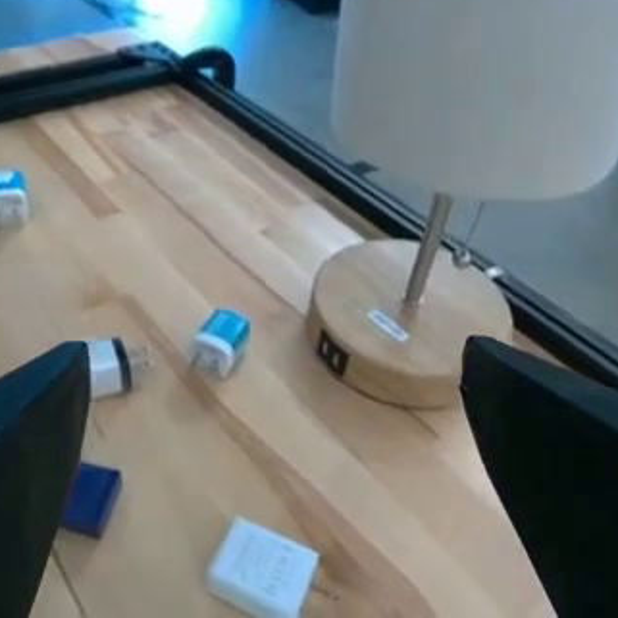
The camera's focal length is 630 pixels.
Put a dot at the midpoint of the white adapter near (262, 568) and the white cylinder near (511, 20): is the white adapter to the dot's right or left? Left.
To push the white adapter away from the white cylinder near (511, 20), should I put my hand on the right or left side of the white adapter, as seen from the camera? Right.
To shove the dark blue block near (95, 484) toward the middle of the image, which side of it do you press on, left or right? Left.
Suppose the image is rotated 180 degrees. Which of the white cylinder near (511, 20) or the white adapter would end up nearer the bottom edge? The white cylinder.
